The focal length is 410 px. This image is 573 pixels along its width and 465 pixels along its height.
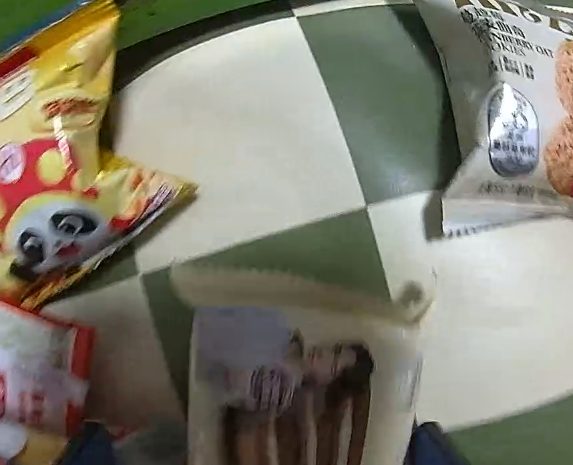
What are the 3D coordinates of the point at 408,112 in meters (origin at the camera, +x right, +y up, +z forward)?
(0.034, 0.035, 0.110)

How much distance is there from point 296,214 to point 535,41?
0.285 feet

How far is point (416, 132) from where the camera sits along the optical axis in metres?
0.109

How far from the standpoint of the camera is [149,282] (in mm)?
109

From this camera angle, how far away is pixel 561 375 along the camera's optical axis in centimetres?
9.2

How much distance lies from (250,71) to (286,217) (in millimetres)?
47

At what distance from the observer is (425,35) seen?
11.6cm

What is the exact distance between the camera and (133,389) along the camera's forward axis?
0.346 feet

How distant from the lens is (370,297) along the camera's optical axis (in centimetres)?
10.0

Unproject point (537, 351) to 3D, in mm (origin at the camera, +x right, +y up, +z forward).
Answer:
(70, -29, 94)

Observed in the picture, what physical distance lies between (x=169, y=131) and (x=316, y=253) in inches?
2.19

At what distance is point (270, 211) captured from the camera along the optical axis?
10.8 cm

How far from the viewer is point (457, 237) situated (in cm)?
10.2

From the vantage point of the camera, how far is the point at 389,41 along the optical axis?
0.116m

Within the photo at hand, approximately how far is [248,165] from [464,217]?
0.059 metres

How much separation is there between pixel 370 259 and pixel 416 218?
17 mm

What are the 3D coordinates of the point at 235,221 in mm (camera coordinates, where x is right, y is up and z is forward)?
(-13, 3, 108)

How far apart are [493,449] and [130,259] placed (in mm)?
117
